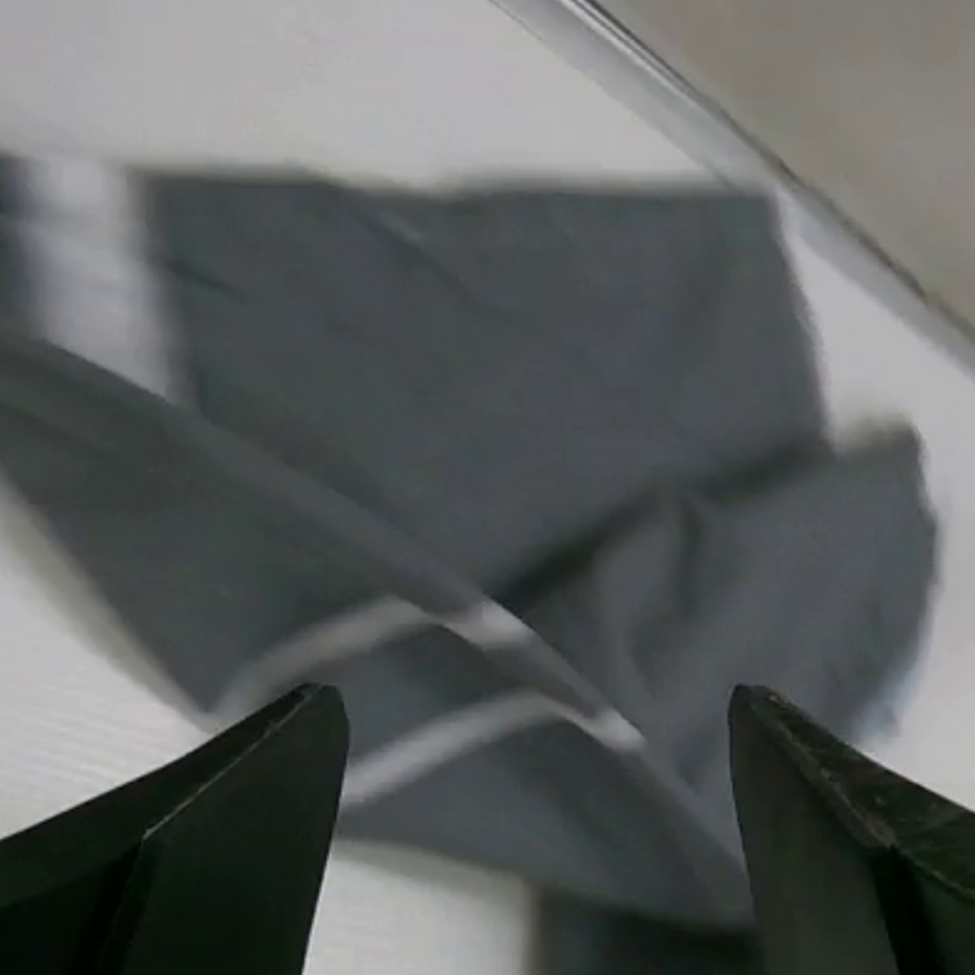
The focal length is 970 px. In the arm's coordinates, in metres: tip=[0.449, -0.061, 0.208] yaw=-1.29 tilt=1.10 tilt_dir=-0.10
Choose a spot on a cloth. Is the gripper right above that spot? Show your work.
Cloth: at (476, 461)
Spot straight below the gripper: (193, 696)
Gap right in the image ≈ 0.100 m
Gap up in the image ≈ 0.087 m
Image right, in the arm's axes = (cos(yaw), sin(yaw)) = (cos(-1.29), sin(-1.29)) = (0.277, -0.961)
Image up, in the arm's axes = (-sin(yaw), cos(yaw)) = (0.961, 0.277)
Move = gap right × image right + gap up × image up = 0.100 × (0.277, -0.961) + 0.087 × (0.961, 0.277) = (0.111, -0.072) m
Goal = tip + move = (0.449, -0.061) + (0.111, -0.072) = (0.560, -0.133) m
Length of the move = √(0.111² + (-0.072)²) = 0.132 m
Lined up (within 0.02 m)? 0.132 ≥ 0.02, so no
